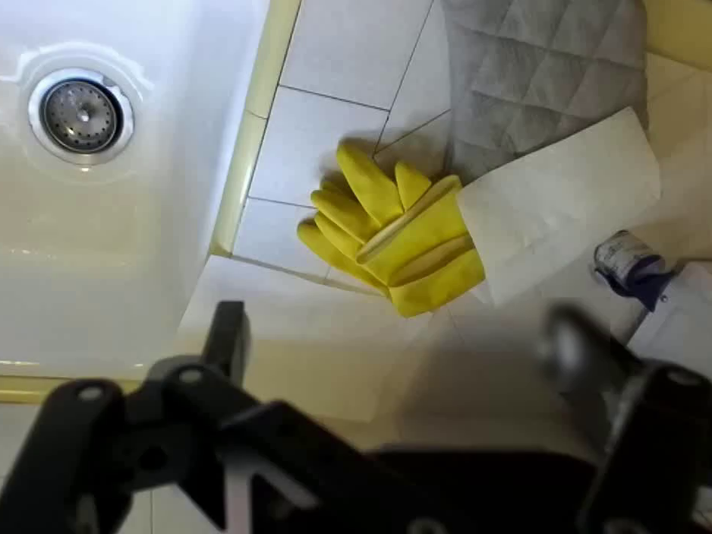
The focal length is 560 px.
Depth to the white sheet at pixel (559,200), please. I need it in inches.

~20.9 in

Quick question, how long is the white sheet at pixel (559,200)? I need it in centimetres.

~18.7 cm

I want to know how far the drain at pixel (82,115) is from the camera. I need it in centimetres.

~63.3 cm

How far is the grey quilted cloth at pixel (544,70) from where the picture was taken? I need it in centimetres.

~47.5 cm

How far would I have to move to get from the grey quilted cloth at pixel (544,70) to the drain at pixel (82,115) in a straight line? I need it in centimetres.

~47.9 cm

